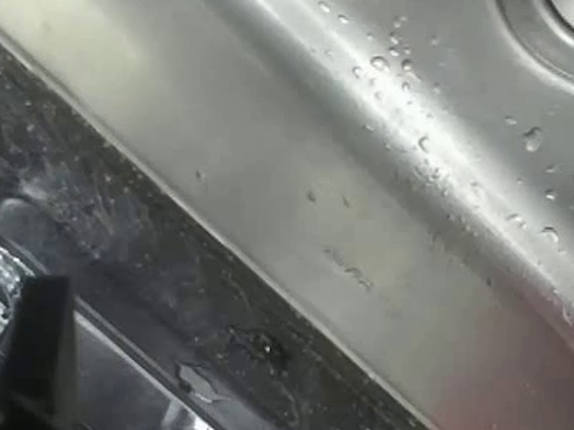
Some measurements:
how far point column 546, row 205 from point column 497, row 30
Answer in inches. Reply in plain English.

Straight-line distance, point column 546, row 205 to point column 497, row 30: 3.2 inches.

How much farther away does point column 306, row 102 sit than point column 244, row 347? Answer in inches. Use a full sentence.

The offset in depth of point column 306, row 102 relative to point column 244, row 347 is 2.5 inches.

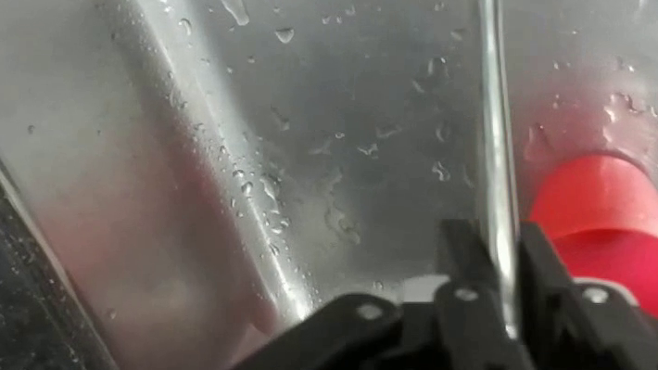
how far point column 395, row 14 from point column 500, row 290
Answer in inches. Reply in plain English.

Straight-line distance, point column 395, row 14 to point column 500, row 290: 8.0 inches.

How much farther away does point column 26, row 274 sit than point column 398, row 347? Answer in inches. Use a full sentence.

The offset in depth of point column 26, row 274 relative to point column 398, row 347 is 5.9 inches.

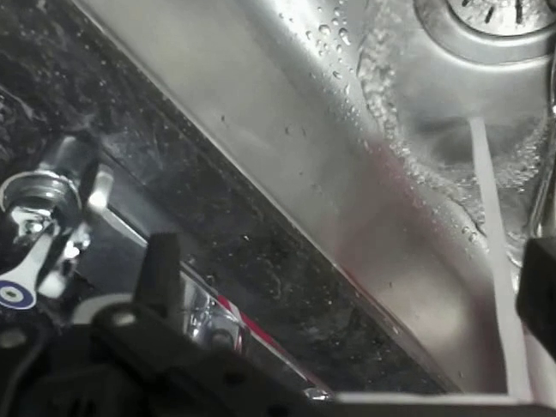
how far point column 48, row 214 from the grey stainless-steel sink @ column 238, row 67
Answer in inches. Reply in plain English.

Straight-line distance, point column 48, row 214 to the grey stainless-steel sink @ column 238, row 67: 4.8 inches.

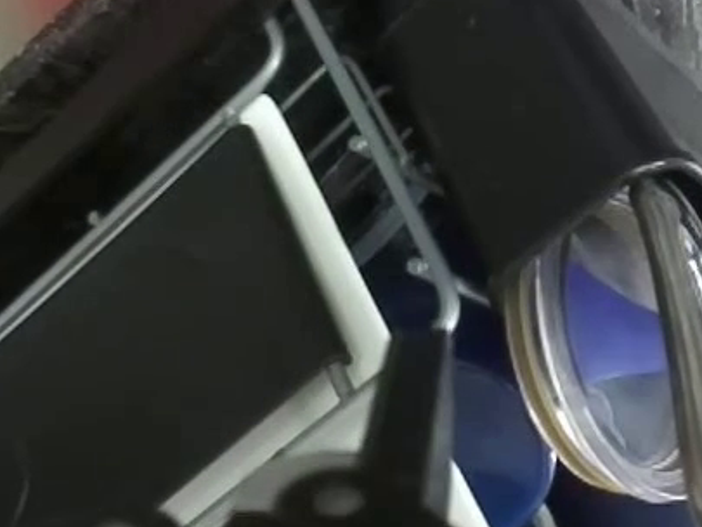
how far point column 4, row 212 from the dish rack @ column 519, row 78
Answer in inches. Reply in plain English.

Straight-line distance, point column 4, row 212 to the dish rack @ column 519, row 78: 6.7 inches.

